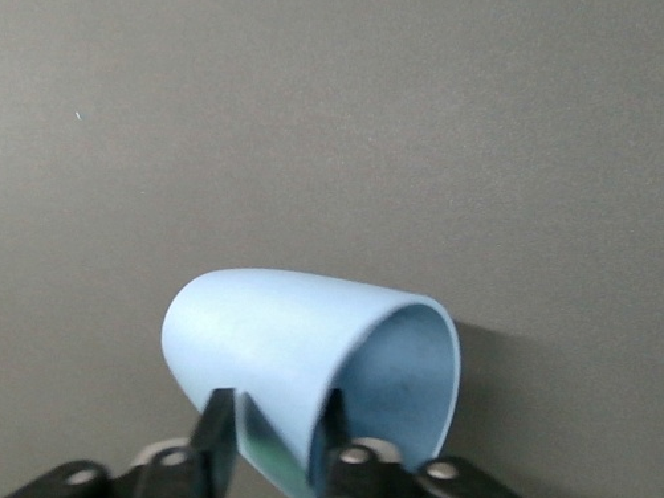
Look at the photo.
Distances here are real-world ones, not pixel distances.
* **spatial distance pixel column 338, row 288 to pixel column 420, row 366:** 4.1 centimeters
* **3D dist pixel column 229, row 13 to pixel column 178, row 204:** 10.9 centimeters
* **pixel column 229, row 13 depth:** 27.9 centimeters
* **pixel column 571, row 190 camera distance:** 18.7 centimeters
